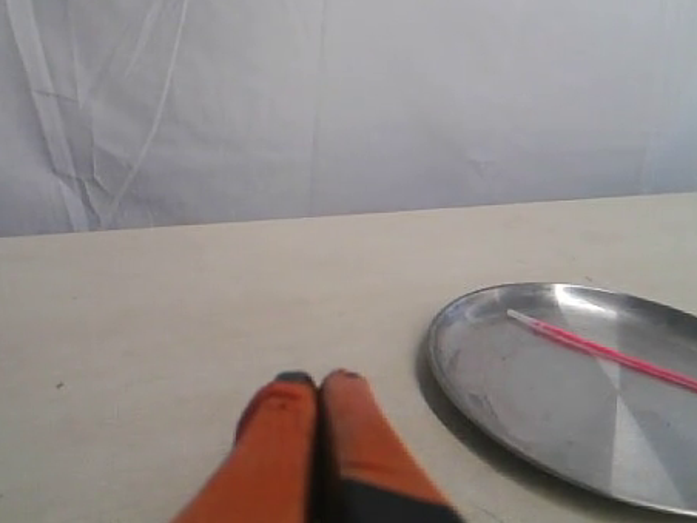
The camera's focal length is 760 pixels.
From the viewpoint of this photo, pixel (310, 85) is 0.836 m away.
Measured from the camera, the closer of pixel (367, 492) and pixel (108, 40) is pixel (367, 492).
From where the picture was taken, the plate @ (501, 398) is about 0.517 m away.
